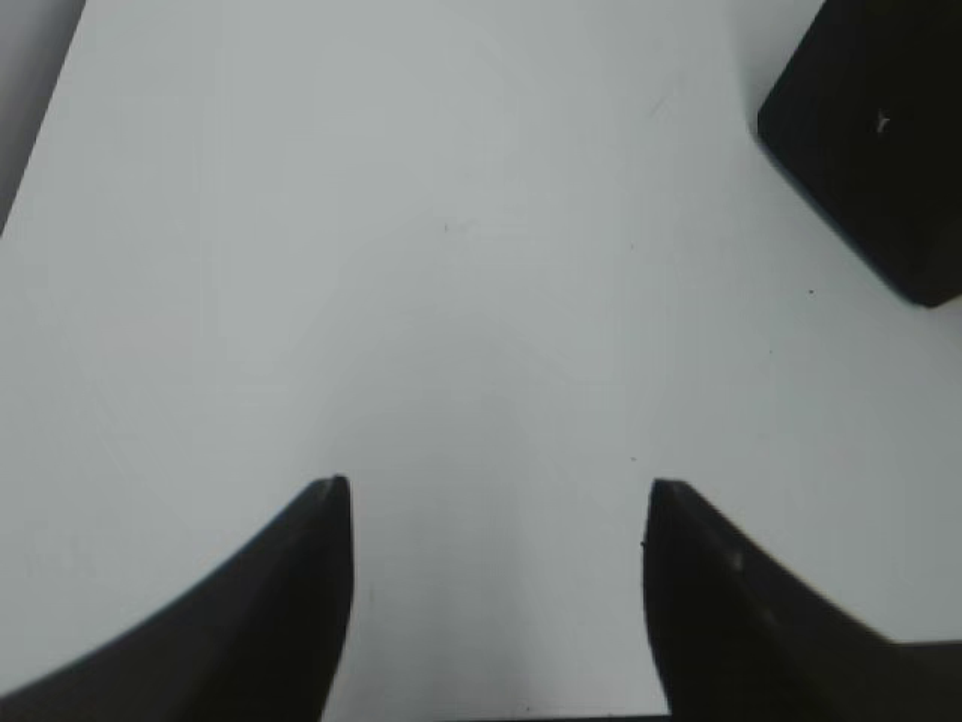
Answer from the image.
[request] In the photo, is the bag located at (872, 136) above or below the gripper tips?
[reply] The bag located at (872, 136) appears above the gripper tips in the photo.
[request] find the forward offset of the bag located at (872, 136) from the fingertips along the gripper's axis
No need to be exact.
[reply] The bag located at (872, 136): 27 cm.
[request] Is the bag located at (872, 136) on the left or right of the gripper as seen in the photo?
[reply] Right for the bag located at (872, 136).
